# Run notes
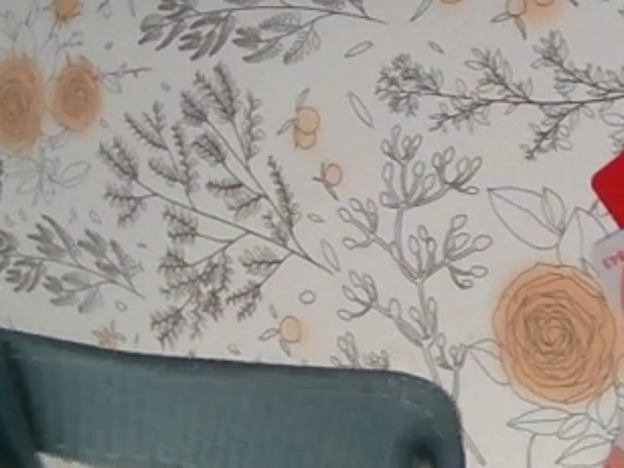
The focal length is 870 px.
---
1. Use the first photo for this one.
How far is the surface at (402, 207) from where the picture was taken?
26.5 cm.
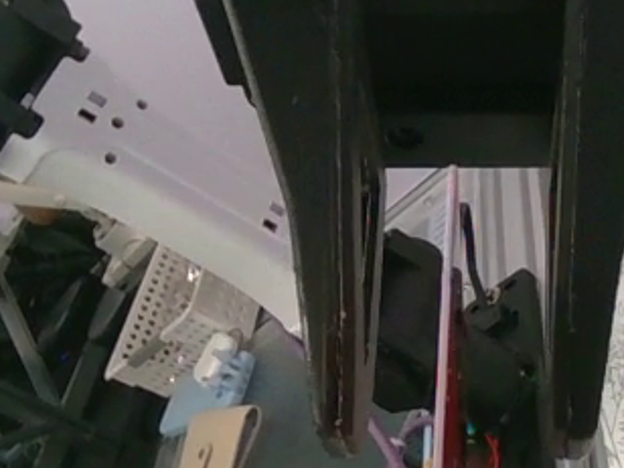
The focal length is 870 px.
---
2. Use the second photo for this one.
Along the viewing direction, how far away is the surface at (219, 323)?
96.9 cm.
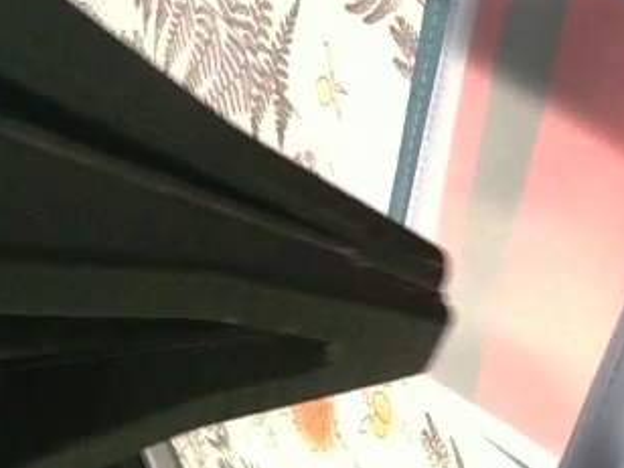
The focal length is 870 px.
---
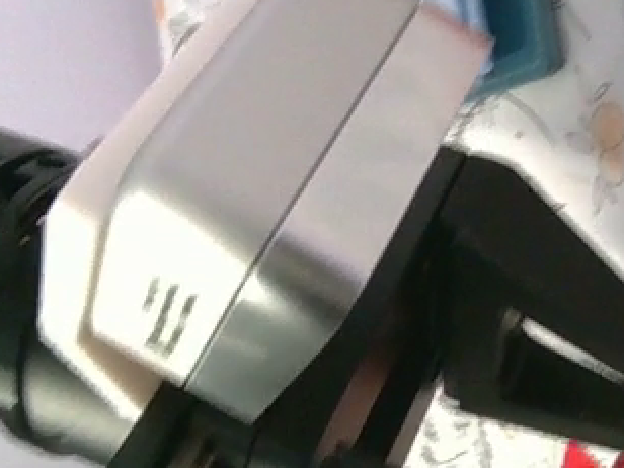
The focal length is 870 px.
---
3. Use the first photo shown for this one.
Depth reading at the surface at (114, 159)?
34.9 cm.
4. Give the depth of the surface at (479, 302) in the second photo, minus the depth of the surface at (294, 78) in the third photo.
37.4 cm.
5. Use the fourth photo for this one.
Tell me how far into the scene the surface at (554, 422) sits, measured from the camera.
17.7 cm.
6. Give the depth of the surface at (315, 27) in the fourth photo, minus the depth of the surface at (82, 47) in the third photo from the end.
-34.2 cm.
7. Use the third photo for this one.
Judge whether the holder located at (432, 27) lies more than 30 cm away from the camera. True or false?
False.
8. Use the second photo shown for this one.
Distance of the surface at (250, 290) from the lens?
47.9 cm.
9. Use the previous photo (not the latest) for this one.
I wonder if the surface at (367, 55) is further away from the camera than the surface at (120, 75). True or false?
True.
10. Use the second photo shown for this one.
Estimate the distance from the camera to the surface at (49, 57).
42.3 cm.
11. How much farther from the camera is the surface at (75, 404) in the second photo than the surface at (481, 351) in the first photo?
337.8 cm.
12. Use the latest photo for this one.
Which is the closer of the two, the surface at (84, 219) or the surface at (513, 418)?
The surface at (84, 219).
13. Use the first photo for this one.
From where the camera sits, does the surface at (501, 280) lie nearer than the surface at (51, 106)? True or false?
True.
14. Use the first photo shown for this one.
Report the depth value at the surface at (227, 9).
30.6 cm.
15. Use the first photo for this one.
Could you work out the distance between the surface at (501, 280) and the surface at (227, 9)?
13.7 cm.
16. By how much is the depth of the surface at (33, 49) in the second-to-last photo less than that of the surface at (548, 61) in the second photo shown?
6.9 cm.
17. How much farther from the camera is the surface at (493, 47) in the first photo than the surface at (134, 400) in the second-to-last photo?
12.2 cm.
